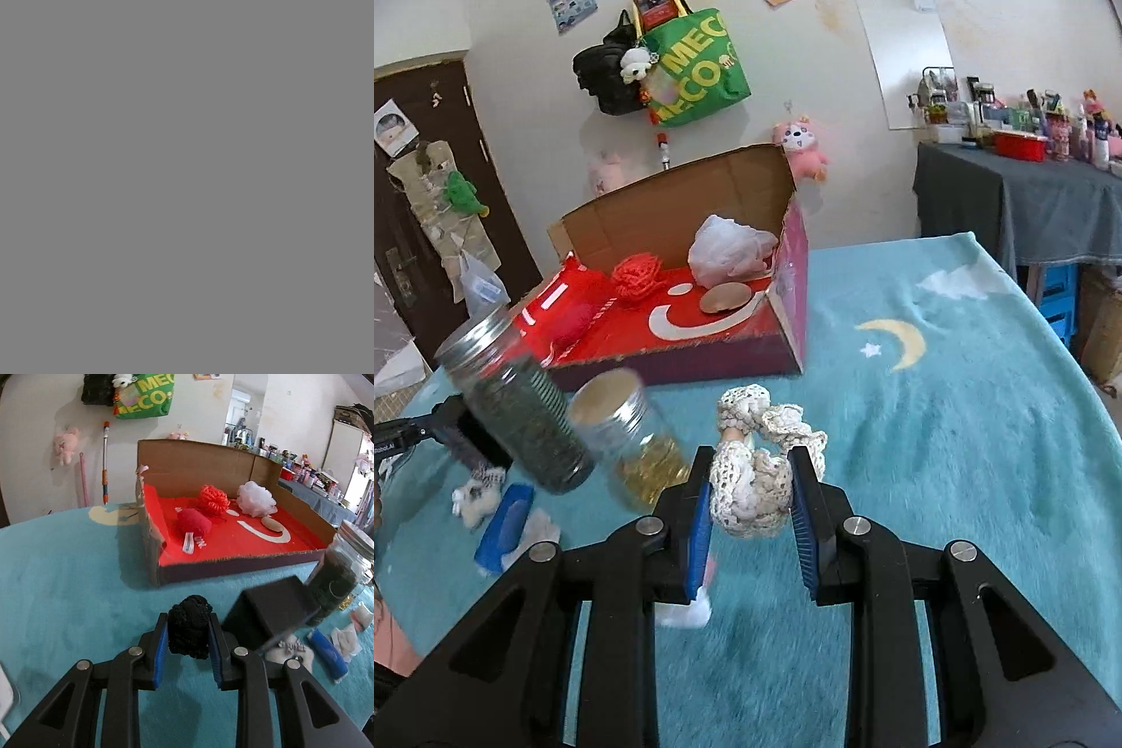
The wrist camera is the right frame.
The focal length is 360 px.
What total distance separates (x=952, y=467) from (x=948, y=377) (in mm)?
70

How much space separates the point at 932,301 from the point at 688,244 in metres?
0.330

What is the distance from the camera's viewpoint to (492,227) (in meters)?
1.280

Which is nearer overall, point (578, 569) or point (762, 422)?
point (578, 569)

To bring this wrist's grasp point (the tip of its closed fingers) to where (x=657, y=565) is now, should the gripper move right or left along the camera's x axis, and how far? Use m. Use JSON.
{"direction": "left", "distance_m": 0.022}

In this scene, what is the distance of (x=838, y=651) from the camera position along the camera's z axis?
0.107 m

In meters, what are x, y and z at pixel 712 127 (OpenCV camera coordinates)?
(-0.134, -0.895, 1.063)

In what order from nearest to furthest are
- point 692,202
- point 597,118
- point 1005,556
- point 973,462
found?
point 1005,556 → point 973,462 → point 692,202 → point 597,118

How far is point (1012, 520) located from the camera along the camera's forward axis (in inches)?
4.76

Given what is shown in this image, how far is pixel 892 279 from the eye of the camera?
31.8 cm

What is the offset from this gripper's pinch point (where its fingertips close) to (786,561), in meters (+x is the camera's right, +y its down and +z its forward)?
(0.016, 0.052, 0.018)

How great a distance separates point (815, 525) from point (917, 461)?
0.375 feet

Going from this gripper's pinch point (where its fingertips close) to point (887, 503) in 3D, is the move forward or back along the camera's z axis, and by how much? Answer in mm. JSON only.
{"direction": "forward", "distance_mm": 24}

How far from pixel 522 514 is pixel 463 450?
0.097m

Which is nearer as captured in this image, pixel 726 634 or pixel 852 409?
pixel 726 634

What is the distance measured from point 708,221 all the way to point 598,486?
12.16 inches

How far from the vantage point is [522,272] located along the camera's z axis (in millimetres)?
1501

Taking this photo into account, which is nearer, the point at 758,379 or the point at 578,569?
the point at 578,569

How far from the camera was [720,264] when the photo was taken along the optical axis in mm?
364

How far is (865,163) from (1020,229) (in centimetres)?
73.5

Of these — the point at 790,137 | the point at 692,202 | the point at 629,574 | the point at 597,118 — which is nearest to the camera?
the point at 629,574

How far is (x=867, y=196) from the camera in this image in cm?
113.1

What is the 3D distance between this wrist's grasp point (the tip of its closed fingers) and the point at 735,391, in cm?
3.8

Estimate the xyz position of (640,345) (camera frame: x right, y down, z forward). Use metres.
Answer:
(-0.105, -0.028, 0.335)

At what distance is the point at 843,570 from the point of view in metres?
0.068

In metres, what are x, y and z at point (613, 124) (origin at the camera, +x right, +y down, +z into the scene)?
(-0.539, -0.991, 1.086)

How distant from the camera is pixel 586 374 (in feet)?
0.914
